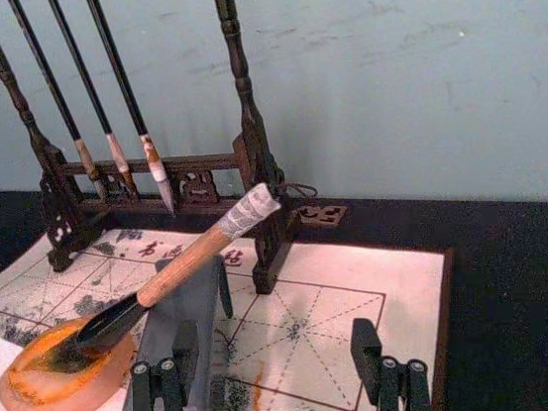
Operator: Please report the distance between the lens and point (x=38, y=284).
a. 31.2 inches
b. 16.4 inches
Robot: b. 16.4 inches
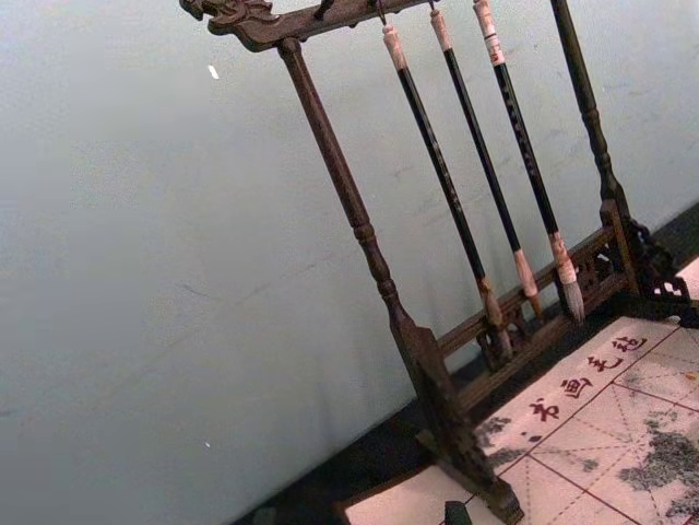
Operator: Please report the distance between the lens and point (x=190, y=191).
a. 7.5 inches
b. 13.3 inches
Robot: b. 13.3 inches
